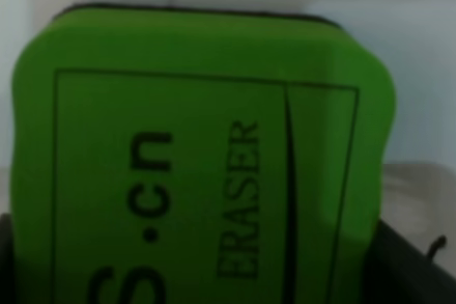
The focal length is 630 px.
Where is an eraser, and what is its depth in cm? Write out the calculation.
Location: (202, 175)
Endpoints: (13, 166), (380, 170)
Span in the image = sqrt((380 - 13)^2 + (170 - 166)^2) = 367 px
Real span ≈ 5.7 cm
Distance = focal length * real span / span in the image = 630 * 5.7 / 367 = 9.8 cm
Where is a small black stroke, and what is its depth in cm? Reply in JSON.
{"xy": [437, 248], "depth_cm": 12.8}
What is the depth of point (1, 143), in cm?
12.4
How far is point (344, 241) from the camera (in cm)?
10.2
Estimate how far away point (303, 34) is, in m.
0.094
